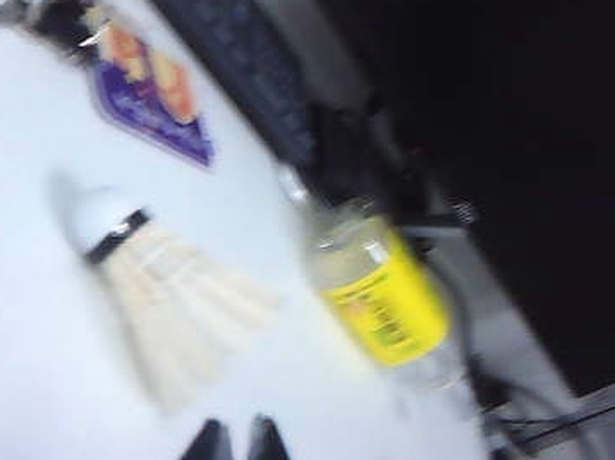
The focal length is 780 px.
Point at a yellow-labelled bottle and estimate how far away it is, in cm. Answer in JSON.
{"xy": [368, 273], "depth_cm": 49.5}
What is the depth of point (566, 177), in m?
0.61
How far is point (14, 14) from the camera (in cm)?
33.0
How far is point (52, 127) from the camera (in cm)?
32.0
